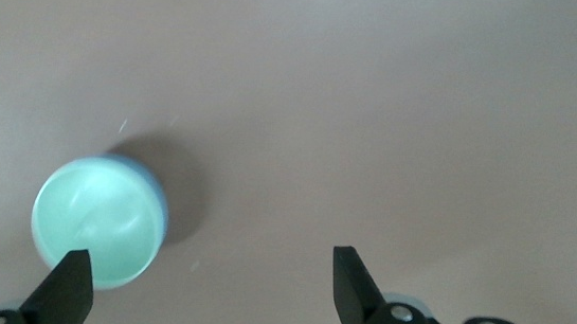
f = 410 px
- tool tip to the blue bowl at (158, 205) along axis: 24.9 cm
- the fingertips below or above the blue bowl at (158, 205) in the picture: Below
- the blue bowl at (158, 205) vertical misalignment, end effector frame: Down by 7.1 cm
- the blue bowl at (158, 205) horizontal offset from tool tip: Left by 7.1 cm
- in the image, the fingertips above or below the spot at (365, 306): Above
